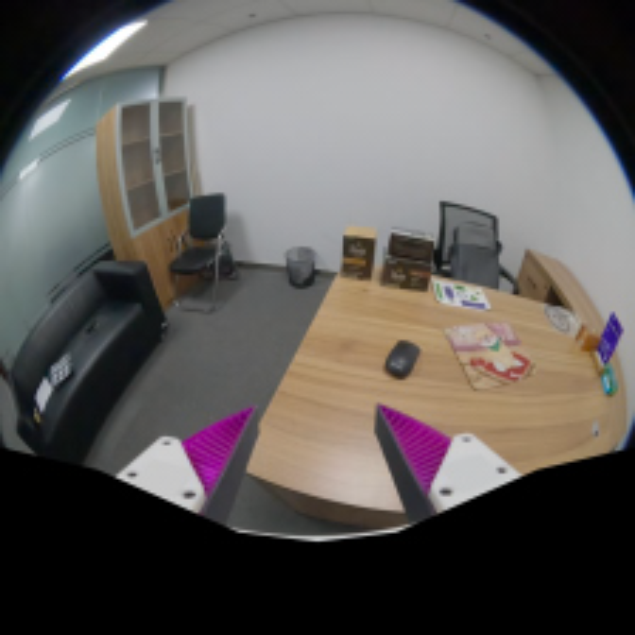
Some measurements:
distant one of the spot at pixel x=143, y=384, the spot at pixel x=432, y=392 = the spot at pixel x=143, y=384
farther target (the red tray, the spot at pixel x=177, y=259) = no red tray visible
distance from the black mouse at x=401, y=358 to the spot at pixel x=290, y=265 = 167 centimeters
the spot at pixel x=128, y=259 to the wooden desk at x=341, y=412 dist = 193 centimeters
distance from camera to the spot at pixel x=446, y=284 = 76 centimeters
